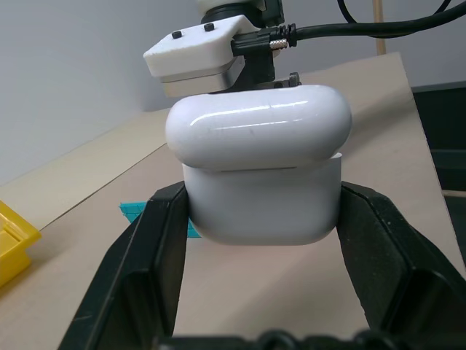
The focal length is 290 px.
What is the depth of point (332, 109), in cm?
7.0
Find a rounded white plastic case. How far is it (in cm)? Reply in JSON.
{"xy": [256, 151], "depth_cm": 7.2}
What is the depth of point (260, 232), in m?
0.09
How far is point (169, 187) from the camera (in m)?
0.09
